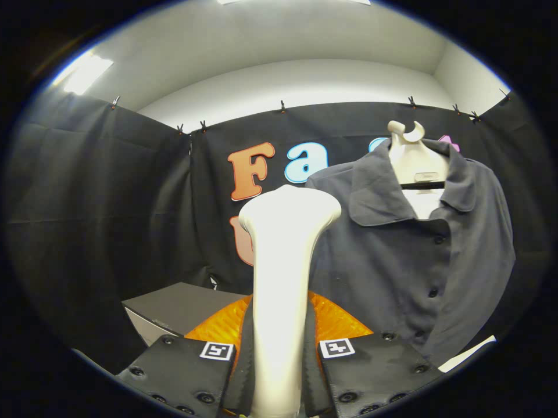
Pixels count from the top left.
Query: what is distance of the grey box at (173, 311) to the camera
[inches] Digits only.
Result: 17.0
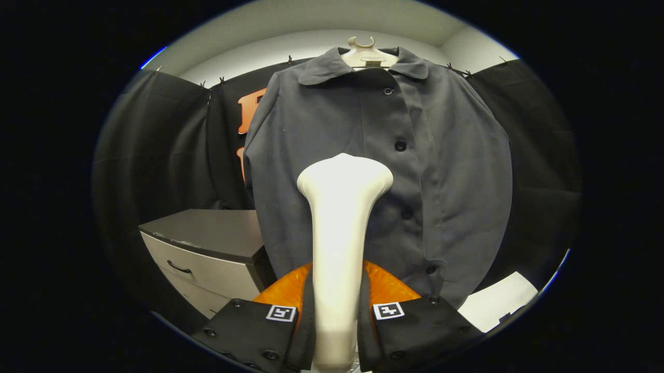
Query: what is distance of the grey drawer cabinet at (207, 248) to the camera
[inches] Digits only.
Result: 8.9
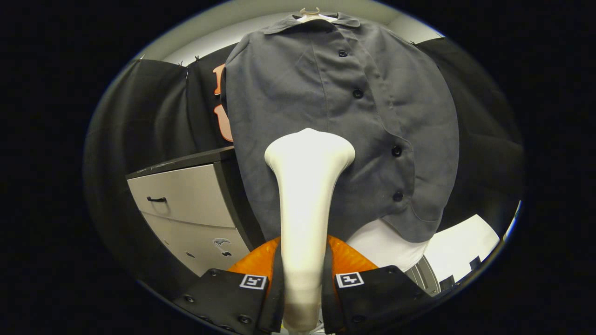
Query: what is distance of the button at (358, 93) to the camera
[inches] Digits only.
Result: 7.2
